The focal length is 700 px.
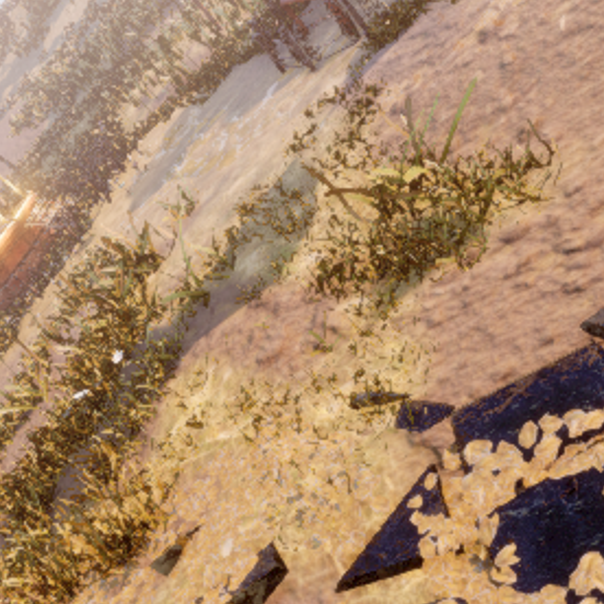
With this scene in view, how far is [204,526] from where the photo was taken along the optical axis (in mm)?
5660

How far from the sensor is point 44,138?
39.4 m

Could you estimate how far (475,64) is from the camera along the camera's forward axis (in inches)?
327

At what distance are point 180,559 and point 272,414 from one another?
1469 mm

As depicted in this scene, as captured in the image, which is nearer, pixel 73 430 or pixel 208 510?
pixel 208 510

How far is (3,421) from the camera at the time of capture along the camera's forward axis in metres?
13.4

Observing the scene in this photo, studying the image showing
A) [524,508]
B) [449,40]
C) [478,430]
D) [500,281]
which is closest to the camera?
[524,508]

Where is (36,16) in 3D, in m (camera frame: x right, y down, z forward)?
(-19.94, -20.63, 58.59)

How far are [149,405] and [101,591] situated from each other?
2.40 metres

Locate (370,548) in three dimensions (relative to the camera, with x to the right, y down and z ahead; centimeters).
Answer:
(46, 166, 446)

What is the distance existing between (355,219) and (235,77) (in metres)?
12.9

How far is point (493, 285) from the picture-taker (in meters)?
5.72

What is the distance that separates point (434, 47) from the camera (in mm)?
9716

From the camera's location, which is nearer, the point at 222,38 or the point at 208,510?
the point at 208,510

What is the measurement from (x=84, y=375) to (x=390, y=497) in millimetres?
6729

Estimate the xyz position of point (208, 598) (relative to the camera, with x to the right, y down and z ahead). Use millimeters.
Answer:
(-697, 2221, 4919)

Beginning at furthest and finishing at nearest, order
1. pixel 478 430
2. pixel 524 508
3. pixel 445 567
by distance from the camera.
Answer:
1. pixel 478 430
2. pixel 445 567
3. pixel 524 508

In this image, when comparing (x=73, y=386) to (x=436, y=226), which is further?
(x=73, y=386)

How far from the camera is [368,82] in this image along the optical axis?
34.6 feet

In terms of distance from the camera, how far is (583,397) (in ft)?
13.6

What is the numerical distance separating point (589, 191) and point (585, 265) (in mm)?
866

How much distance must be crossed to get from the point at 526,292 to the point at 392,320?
1.39 meters

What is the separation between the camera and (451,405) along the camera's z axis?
5005 mm
